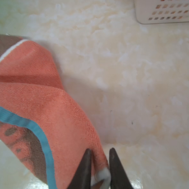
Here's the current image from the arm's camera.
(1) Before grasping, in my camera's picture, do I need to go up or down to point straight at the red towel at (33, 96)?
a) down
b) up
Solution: b
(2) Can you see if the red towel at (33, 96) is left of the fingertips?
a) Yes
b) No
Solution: a
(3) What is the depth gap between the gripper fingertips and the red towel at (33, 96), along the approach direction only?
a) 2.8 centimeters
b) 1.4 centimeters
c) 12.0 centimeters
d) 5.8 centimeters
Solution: d
